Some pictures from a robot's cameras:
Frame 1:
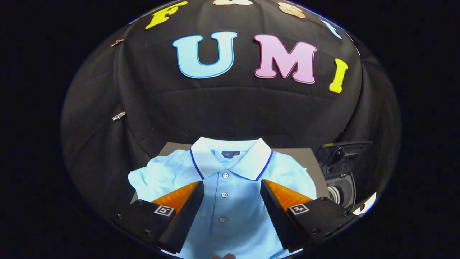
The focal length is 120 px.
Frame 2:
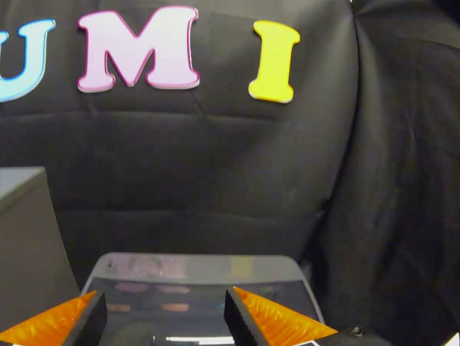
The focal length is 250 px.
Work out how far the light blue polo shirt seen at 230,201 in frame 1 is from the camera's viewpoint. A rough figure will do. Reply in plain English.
The z-distance from the camera to the light blue polo shirt seen at 230,201 in frame 1 is 144 millimetres.
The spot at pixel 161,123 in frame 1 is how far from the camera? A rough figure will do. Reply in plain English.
From where the picture was taken, the spot at pixel 161,123 in frame 1 is about 713 millimetres away.
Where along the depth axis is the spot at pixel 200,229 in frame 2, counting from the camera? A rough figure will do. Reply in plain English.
The spot at pixel 200,229 in frame 2 lies at roughly 816 millimetres from the camera.
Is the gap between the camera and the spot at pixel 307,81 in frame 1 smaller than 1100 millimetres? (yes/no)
yes
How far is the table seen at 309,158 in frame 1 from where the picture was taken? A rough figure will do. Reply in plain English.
The camera is separated from the table seen at 309,158 in frame 1 by 219 millimetres.
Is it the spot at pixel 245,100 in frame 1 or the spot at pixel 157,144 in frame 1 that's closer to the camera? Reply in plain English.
Between the spot at pixel 157,144 in frame 1 and the spot at pixel 245,100 in frame 1, the nearer to the camera turns out to be the spot at pixel 245,100 in frame 1.
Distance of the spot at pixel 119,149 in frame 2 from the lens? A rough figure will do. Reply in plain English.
The scene depth at the spot at pixel 119,149 in frame 2 is 673 millimetres.
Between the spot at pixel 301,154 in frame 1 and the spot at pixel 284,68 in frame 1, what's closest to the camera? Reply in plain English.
Of the two, the spot at pixel 301,154 in frame 1 and the spot at pixel 284,68 in frame 1, the one nearest the camera is the spot at pixel 301,154 in frame 1.
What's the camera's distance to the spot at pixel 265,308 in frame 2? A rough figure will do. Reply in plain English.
The scene depth at the spot at pixel 265,308 in frame 2 is 118 millimetres.
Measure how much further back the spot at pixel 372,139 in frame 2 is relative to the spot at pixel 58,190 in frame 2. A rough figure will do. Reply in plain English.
The spot at pixel 372,139 in frame 2 sits deeper in the scene than the spot at pixel 58,190 in frame 2, by 115 millimetres.
